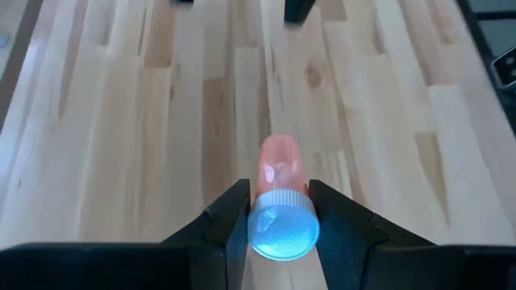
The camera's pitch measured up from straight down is 21 degrees.
